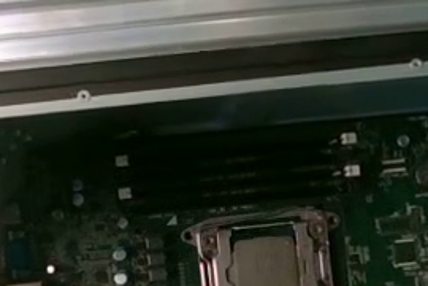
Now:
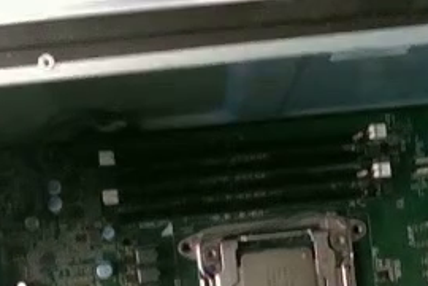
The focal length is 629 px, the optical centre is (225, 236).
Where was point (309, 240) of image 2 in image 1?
[292, 230]
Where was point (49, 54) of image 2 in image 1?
[86, 90]
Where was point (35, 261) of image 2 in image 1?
[61, 247]
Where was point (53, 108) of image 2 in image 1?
[79, 122]
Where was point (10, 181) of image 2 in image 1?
[39, 180]
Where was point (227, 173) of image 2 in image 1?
[222, 173]
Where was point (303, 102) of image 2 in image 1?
[286, 114]
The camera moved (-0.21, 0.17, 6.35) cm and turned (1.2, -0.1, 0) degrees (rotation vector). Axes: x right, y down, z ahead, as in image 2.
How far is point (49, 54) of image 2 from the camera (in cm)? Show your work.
In image 1: (86, 90)
Lens distortion: small
Corrected for the turn = (86, 90) rotated by (-1.2, 0.1, 0) degrees = (88, 104)
Disparity in y = 104 - 54 = 50 px
Pixels from centre = 104 - 236 = -132 px
Depth = (focal length * move down - pixels from centre * move ahead) / disparity = (629 * 0.17 - (-132) * 6.35) / 50 = (106.93 - (-838.2)) / 50 = 945.13 / 50 = 18.9 cm
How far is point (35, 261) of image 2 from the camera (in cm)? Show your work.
In image 1: (61, 247)
Lens distortion: small
Corrected for the turn = (61, 247) rotated by (-1.2, 0.1, 0) degrees = (62, 260)
Disparity in x = 62 - 35 = 27 px
Pixels from centre = 62 - 225 = -163 px
Depth = (focal length * move right - pixels from centre * move ahead) / disparity = (629 * (-0.21) - (-163) * 6.35) / 27 = (-132.09 - (-1035.05)) / 27 = 902.96 / 27 = 33.4 cm
